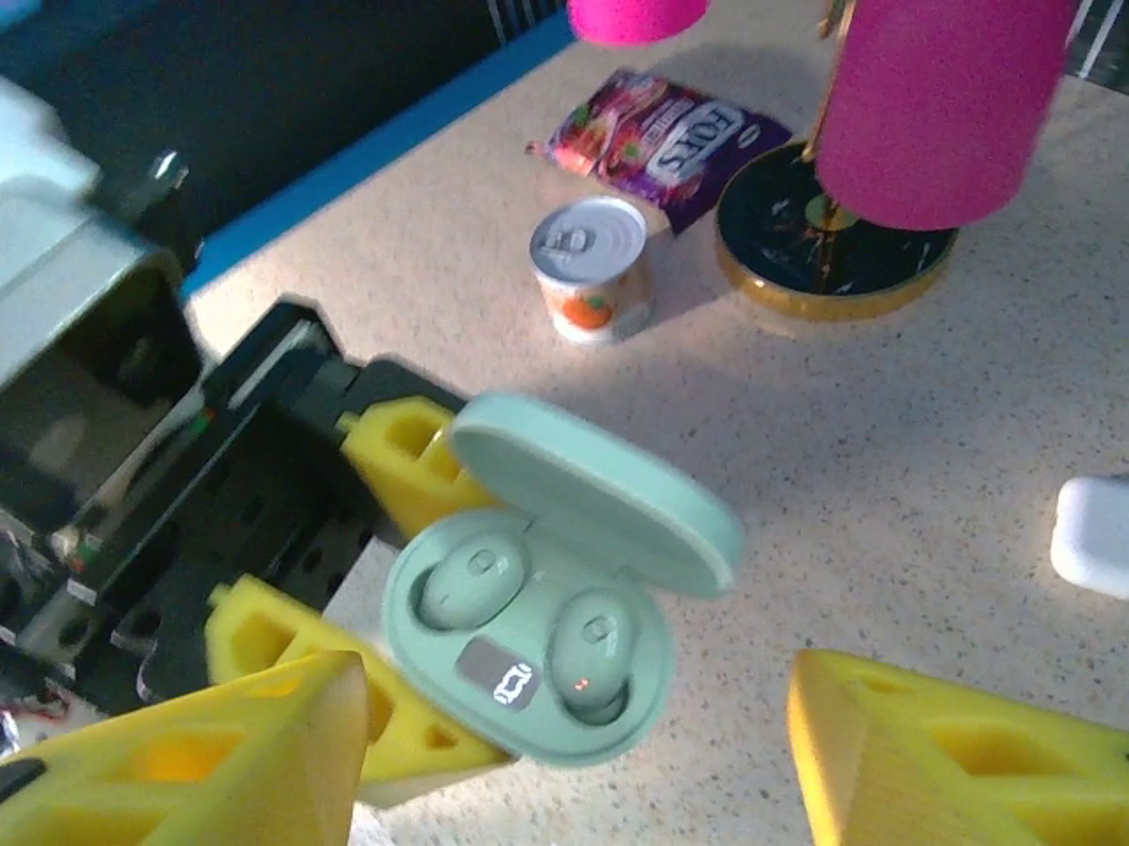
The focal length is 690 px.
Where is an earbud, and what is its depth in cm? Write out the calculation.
Location: (468, 589)
Edge pixels: (430, 626), (517, 539)
Span in the image = √((517 - 430)² + (626 - 539)²) = 123 px
True span ≈ 2.4 cm
Depth = focal length · true span / span in the image = 690 · 2.4 / 123 = 13.5 cm
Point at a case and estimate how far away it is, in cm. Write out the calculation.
Location: (605, 515)
Edge pixels: (431, 525), (672, 650)
Span in the image = √((672 - 431)² + (650 - 525)²) = 271 px
True span ≈ 5.4 cm
Depth = focal length · true span / span in the image = 690 · 5.4 / 271 = 13.7 cm
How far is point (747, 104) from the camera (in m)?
0.56
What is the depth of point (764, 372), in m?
0.43
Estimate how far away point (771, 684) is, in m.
0.34
